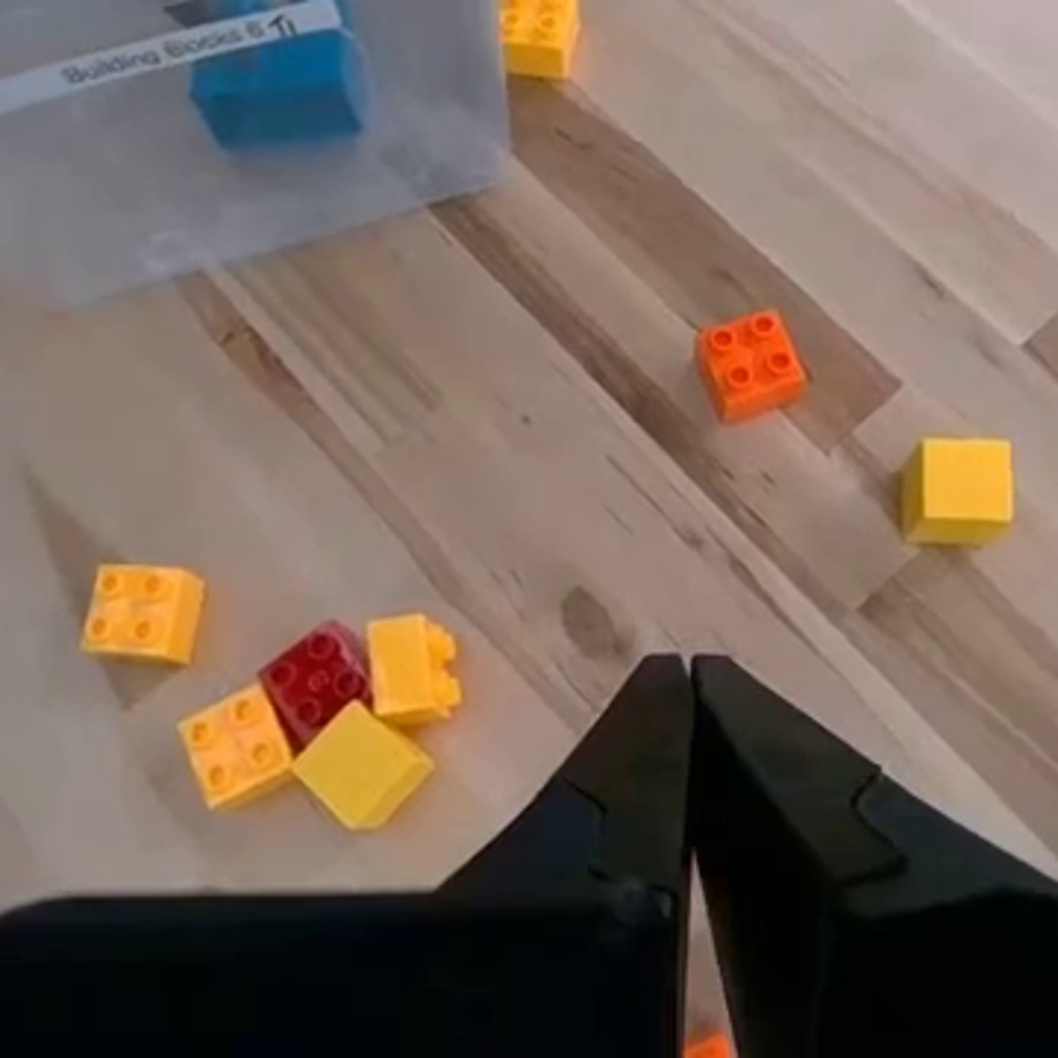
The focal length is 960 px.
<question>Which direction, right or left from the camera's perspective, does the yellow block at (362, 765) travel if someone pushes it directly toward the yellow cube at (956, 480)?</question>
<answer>Right</answer>
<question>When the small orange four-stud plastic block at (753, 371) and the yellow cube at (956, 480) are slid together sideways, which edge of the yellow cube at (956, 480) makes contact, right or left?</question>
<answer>Left</answer>
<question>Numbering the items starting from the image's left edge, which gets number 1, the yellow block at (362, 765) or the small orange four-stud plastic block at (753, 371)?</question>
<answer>The yellow block</answer>
